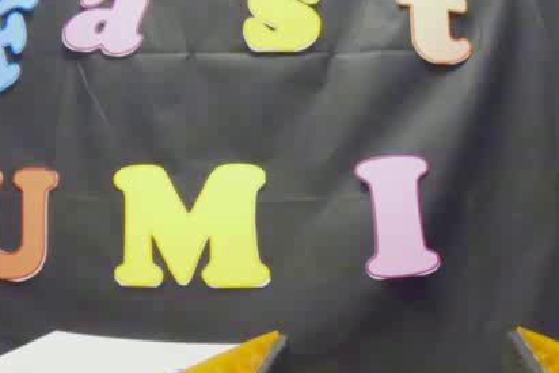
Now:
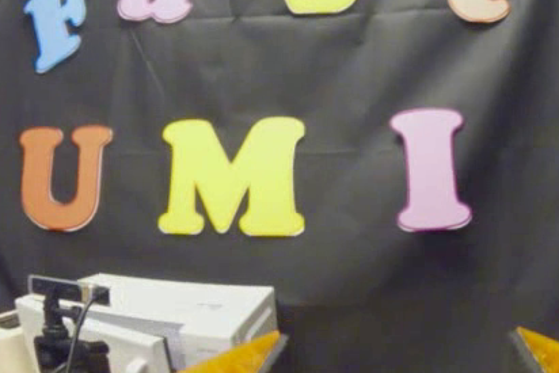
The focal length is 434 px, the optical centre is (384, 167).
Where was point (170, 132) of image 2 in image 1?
[121, 177]
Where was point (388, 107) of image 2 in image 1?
[351, 153]
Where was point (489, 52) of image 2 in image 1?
[452, 95]
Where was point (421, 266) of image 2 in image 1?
[392, 312]
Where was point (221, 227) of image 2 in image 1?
[182, 279]
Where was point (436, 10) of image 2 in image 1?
[399, 50]
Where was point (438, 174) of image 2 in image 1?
[406, 221]
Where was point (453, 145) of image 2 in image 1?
[419, 192]
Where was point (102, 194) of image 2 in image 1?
[50, 243]
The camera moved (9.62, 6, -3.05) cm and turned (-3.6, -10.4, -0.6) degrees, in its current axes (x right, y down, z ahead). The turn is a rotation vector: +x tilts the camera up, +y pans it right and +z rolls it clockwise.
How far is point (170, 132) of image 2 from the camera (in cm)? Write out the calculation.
In image 1: (121, 177)
Lens distortion: too large to triangulate
Estimated depth: about 95.7 cm
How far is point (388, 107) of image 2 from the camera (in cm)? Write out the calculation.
In image 1: (351, 153)
Lens distortion: too large to triangulate
Estimated depth: about 100.8 cm
